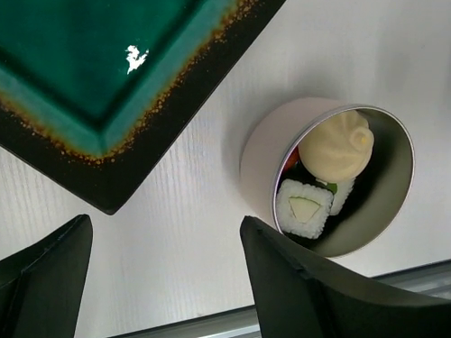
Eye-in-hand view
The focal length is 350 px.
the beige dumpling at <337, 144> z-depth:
243 mm
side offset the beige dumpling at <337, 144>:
right 115 mm
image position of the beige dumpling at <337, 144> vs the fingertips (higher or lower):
higher
